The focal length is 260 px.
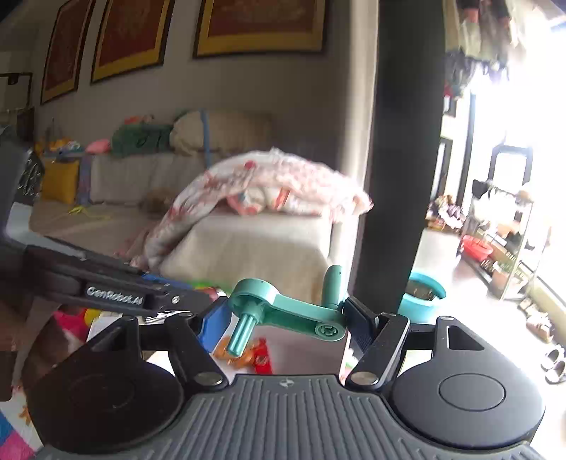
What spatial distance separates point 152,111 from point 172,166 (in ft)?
1.515

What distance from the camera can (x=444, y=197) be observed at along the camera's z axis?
2.915m

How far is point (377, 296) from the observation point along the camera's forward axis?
1.079 metres

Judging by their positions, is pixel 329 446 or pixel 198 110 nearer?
pixel 329 446

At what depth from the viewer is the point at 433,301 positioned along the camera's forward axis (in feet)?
3.759

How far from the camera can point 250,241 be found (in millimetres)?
454

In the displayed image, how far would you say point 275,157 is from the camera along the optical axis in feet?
1.900

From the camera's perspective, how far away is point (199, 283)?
0.495 m

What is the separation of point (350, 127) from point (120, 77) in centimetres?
150.0

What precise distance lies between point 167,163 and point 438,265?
2074 millimetres

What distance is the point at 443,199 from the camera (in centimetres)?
289.7

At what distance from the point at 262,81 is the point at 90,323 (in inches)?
46.52

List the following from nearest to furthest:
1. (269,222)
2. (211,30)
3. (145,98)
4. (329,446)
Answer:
1. (329,446)
2. (269,222)
3. (211,30)
4. (145,98)

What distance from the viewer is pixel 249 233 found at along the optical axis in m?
0.455

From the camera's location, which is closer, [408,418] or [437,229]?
[408,418]

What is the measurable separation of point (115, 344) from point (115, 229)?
38.61 inches

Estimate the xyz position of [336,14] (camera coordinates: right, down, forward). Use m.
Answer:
(0.243, -1.090, 0.917)

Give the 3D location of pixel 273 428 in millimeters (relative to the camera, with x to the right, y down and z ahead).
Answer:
(-2, 37, 42)

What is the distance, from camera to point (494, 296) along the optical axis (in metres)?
1.495

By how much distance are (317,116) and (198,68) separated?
0.690 m

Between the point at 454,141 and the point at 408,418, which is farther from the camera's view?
the point at 454,141

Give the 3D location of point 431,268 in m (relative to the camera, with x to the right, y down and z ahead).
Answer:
(1.160, 0.234, 1.887)

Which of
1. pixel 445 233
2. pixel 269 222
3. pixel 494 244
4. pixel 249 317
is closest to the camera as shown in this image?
pixel 249 317
